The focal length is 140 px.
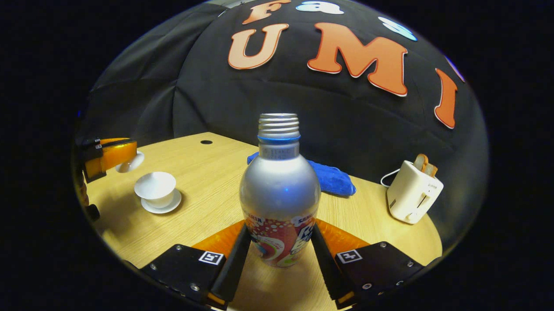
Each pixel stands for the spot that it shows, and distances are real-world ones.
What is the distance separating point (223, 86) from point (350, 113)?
50.4 centimetres

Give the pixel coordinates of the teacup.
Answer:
(156, 188)

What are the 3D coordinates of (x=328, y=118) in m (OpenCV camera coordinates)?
(0.164, -0.137, 0.411)

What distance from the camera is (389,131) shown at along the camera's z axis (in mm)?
340

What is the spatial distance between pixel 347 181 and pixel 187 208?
15.41 inches

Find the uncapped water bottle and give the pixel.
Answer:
[279,195]

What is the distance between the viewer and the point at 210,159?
42.9 cm

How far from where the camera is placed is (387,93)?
287 mm

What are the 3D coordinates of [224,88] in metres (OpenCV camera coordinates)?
(-0.219, -0.323, 0.495)

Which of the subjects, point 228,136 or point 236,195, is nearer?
point 236,195

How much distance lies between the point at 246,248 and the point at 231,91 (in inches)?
22.58

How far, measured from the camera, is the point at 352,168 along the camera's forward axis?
1.486 feet

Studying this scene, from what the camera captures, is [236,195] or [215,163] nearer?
[236,195]

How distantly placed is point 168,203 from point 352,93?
563 millimetres

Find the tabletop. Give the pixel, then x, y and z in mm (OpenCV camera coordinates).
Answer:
(207, 182), at (-176, 76, 317)

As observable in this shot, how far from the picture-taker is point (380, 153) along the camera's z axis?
0.38 metres

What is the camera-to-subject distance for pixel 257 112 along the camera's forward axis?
19.58 inches

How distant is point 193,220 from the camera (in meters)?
0.19

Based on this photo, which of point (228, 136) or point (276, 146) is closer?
point (276, 146)

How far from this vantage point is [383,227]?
8.68 inches
